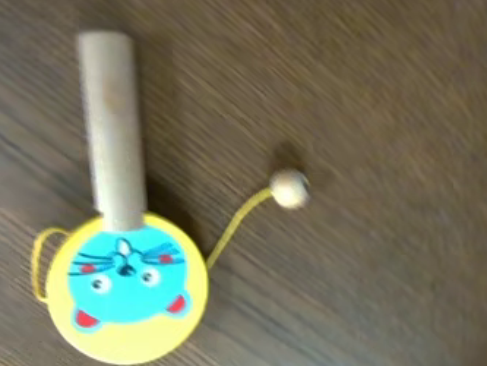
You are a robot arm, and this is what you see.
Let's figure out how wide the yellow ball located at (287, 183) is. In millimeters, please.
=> 12 mm
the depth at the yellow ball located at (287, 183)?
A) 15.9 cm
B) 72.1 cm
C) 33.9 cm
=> A)
